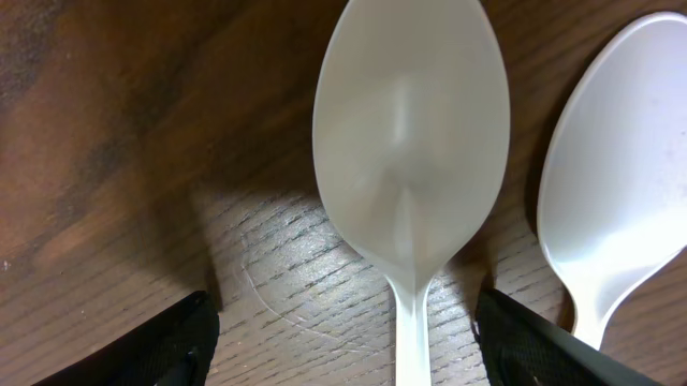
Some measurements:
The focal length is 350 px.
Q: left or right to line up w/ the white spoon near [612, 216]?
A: right
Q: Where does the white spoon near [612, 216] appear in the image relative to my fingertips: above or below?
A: above
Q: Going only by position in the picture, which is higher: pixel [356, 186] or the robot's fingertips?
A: pixel [356, 186]
